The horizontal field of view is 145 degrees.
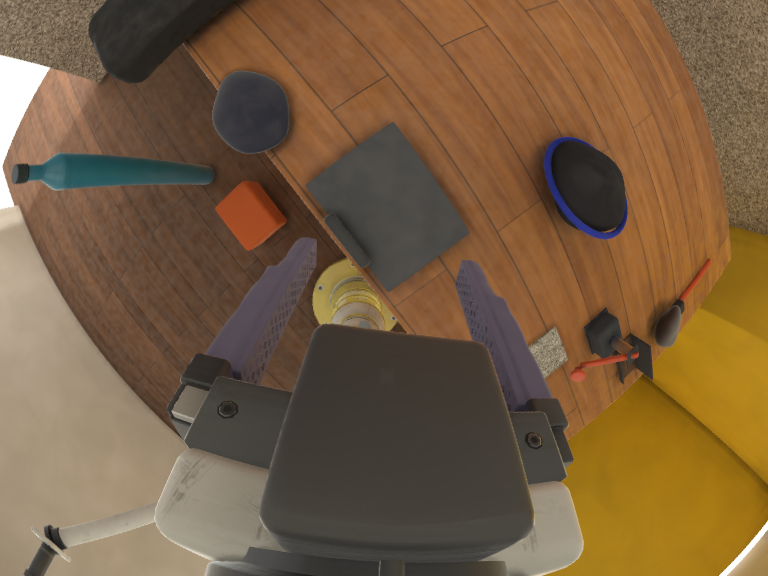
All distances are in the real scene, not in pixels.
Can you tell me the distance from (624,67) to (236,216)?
4.768ft

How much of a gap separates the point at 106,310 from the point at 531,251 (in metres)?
2.187

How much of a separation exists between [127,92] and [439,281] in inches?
73.57

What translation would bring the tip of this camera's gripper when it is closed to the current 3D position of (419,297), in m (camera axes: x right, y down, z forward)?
(0.075, 0.035, 0.486)

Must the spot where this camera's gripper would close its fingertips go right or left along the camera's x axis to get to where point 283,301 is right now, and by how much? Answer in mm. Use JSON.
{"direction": "left", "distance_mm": 41}

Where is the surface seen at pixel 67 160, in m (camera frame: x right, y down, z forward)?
(-0.719, -0.290, 0.370)

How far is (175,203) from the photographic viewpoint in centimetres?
120.8

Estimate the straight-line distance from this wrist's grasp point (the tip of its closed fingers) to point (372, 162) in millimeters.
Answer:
416

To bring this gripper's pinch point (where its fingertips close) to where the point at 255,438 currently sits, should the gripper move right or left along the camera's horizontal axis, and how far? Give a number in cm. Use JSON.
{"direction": "left", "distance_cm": 2.7}

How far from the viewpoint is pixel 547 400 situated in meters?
0.079

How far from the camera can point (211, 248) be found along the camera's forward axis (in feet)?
4.251

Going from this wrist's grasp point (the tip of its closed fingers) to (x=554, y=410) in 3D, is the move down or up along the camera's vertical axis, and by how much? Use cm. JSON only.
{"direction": "down", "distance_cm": 5.1}

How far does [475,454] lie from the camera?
0.032 m

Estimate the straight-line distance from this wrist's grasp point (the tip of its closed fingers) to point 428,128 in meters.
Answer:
0.495

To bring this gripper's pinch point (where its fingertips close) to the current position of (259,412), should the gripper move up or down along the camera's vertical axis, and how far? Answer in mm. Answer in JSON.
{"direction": "down", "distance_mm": 40}

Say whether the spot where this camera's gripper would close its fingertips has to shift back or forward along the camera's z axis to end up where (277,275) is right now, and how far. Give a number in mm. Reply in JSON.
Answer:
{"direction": "back", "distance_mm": 46}

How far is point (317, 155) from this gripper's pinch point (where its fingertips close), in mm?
471

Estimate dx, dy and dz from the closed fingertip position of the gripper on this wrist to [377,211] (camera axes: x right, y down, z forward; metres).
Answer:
(-0.014, -0.128, 0.384)

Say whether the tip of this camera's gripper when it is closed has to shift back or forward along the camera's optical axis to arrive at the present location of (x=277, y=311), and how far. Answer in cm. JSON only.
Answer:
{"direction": "back", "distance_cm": 6.1}

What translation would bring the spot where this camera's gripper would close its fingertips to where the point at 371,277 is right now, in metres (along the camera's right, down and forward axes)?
(-0.028, -0.007, 0.463)
